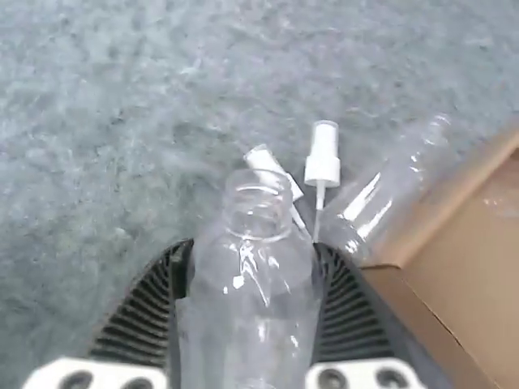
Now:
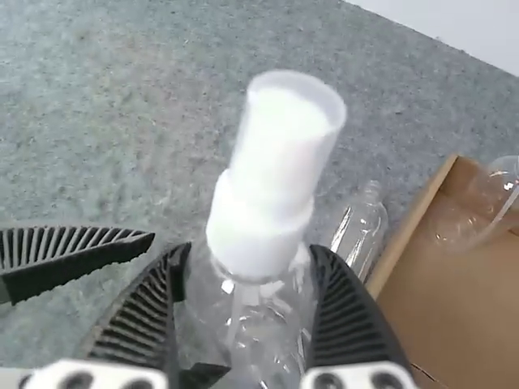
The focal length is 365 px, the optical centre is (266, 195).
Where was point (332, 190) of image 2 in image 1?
[386, 116]
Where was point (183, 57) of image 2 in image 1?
out of view
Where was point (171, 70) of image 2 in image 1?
out of view
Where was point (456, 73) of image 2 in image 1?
out of view
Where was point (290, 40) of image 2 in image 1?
out of view
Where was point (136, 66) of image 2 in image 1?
out of view
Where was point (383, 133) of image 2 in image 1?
[460, 66]
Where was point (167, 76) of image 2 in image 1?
out of view
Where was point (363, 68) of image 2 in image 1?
out of view
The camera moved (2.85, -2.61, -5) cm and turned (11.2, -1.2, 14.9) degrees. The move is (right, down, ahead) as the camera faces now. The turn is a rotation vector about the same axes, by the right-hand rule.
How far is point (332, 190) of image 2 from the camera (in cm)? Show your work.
Same point in image 1: (386, 116)
Lens distortion: small
Without the rotation = (386, 116) rotated by (-11.2, 1.2, -14.9) degrees = (376, 159)
Parallax in x = 376 - 332 = 44 px
Pixels from centre = 376 - 266 = 110 px
Depth = (focal length · move right - pixels from centre · move ahead) / parallax = (365 · 2.85 - 110 · (-5)) / 44 = (1040.25 - (-550)) / 44 = 1590.25 / 44 = 36.1 cm
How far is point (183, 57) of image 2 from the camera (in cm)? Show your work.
Same point in image 1: out of view, so can't triangulate
Depth by eye ≈ 41.9 cm
